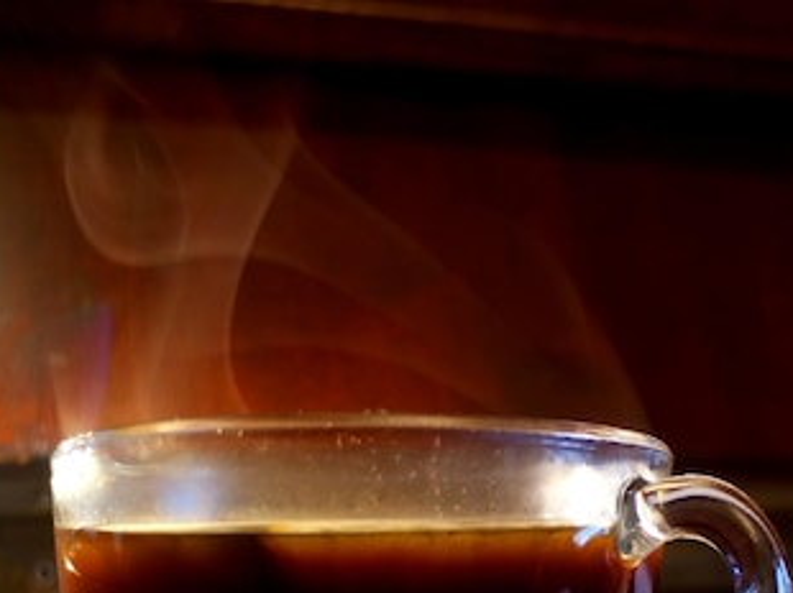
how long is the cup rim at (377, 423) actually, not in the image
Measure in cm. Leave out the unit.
9.5
